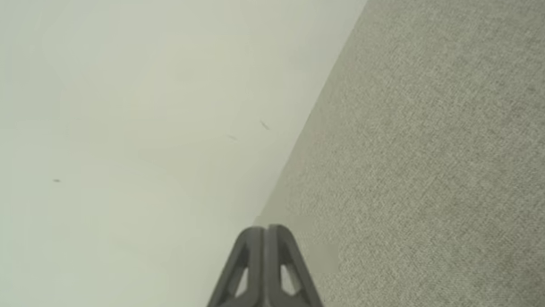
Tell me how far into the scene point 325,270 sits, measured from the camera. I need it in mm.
294 mm
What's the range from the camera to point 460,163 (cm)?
21.3 cm
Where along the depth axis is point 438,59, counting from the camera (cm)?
27.0 cm
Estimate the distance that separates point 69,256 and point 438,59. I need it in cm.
61.8 cm
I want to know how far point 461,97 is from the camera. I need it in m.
0.235 m
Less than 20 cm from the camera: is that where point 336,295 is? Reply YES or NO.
NO
